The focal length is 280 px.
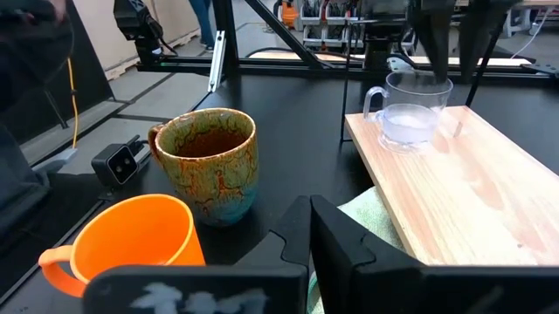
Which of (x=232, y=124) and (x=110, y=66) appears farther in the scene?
(x=110, y=66)

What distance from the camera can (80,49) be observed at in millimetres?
2561

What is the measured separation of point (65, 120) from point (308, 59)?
2.669 metres

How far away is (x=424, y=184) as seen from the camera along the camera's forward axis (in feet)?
1.026

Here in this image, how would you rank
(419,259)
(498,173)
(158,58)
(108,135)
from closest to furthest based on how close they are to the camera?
(419,259) → (498,173) → (158,58) → (108,135)

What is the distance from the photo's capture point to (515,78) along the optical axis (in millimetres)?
624

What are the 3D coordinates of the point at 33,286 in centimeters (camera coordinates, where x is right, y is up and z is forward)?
(-25.2, -12.9, 28.5)

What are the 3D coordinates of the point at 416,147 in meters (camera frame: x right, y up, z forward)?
(0.176, 0.015, 0.368)

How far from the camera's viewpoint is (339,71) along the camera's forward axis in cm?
70.2

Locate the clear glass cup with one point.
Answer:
(409,110)

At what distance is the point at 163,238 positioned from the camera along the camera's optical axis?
269 millimetres

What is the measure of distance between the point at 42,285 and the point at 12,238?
479 millimetres

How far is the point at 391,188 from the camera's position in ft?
1.009

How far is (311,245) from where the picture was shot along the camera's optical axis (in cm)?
8.9

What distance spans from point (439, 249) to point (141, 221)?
0.868 ft

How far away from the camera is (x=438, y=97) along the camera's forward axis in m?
0.314

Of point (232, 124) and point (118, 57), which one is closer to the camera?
point (232, 124)

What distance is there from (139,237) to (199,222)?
0.298 feet
